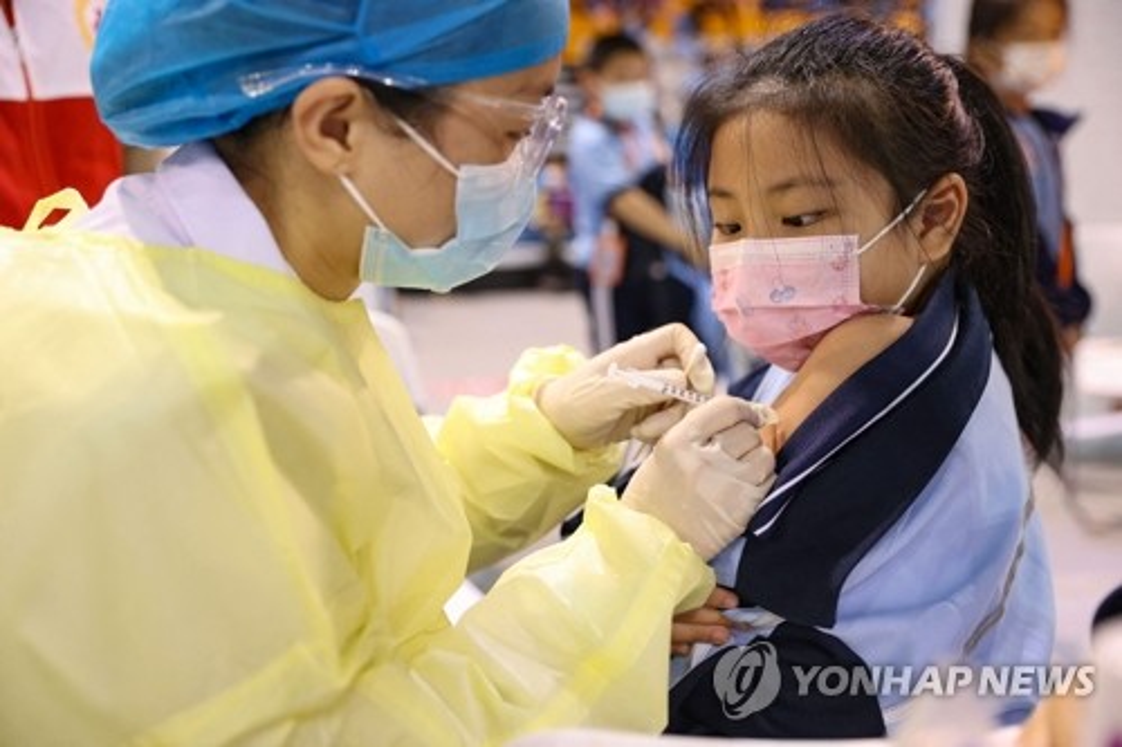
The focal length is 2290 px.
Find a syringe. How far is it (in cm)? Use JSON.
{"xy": [681, 391], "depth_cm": 138.9}
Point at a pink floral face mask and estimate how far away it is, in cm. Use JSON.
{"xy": [793, 290], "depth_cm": 138.3}
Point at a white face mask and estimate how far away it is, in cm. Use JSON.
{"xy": [474, 214], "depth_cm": 126.4}
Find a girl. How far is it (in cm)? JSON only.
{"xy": [874, 375], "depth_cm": 131.5}
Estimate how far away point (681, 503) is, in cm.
127.8
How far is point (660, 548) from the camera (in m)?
1.250
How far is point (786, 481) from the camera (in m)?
1.295
